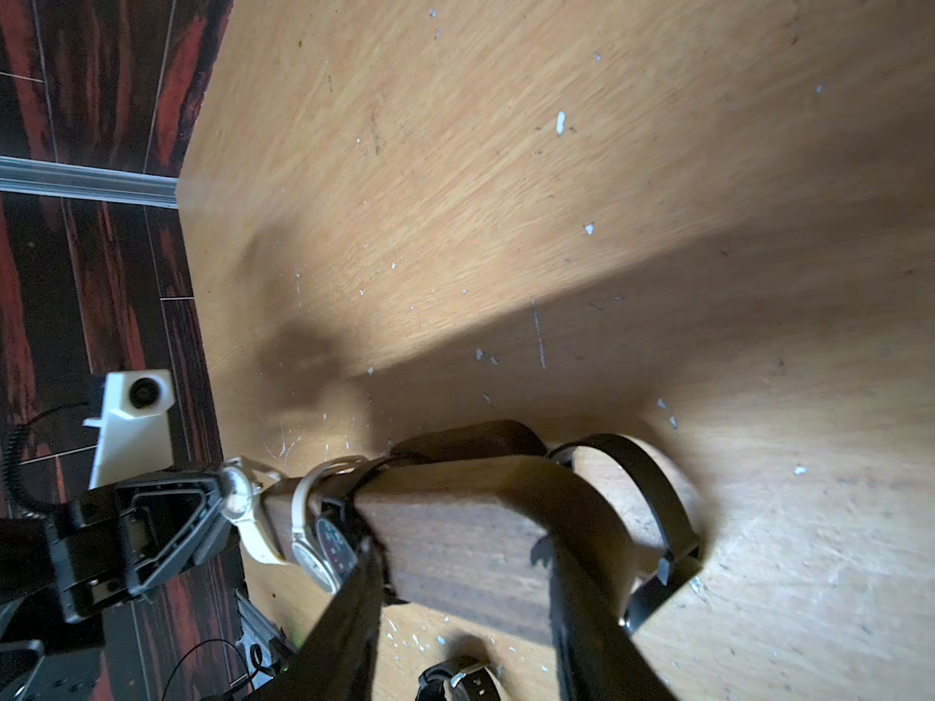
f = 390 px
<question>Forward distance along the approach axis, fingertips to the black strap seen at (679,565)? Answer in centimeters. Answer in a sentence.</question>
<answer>The along-axis distance from the fingertips to the black strap seen at (679,565) works out to 2.7 centimeters.</answer>
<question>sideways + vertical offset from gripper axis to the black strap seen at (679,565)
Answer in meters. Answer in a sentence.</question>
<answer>To line the gripper up with the black strap seen at (679,565) in its own frame, it should move 0.076 meters to the right and 0.034 meters down.</answer>
